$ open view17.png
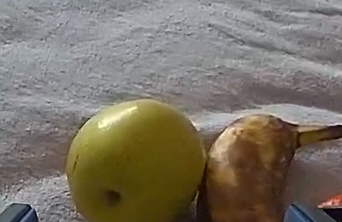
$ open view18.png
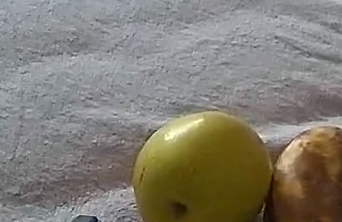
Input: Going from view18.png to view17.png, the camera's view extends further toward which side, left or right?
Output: right
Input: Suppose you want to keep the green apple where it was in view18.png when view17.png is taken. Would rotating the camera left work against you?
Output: no
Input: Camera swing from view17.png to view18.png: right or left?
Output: left
